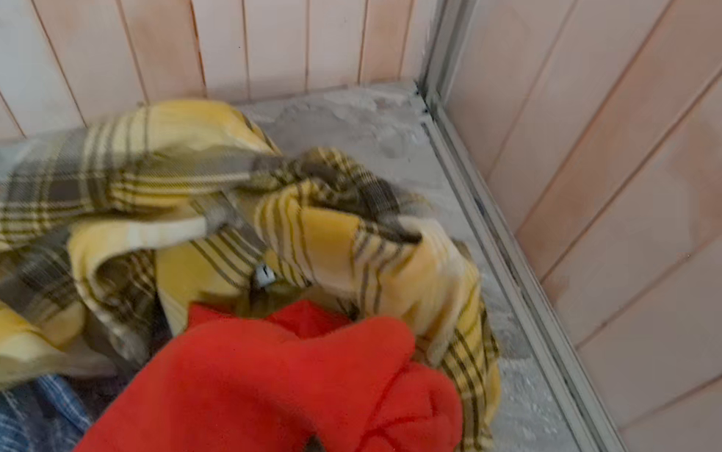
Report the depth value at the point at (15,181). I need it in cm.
32.4 cm
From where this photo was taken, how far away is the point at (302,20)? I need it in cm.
51.7 cm
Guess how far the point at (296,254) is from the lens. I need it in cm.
25.8 cm
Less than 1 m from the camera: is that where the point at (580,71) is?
Yes
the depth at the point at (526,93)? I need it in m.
0.490 m
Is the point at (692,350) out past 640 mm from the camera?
No
